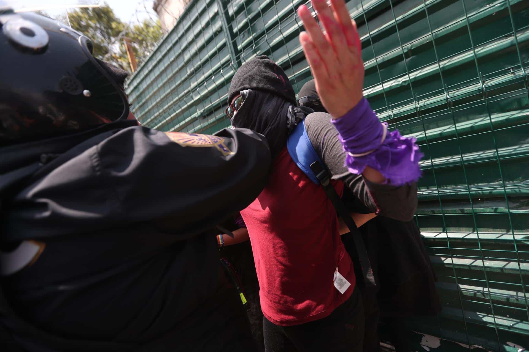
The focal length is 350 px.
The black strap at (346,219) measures 2.2 centimeters across.
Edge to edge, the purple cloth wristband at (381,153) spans 11.1 centimeters.
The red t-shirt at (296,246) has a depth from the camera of 97.1 centimeters.
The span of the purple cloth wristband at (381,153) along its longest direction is 18.8 centimeters.
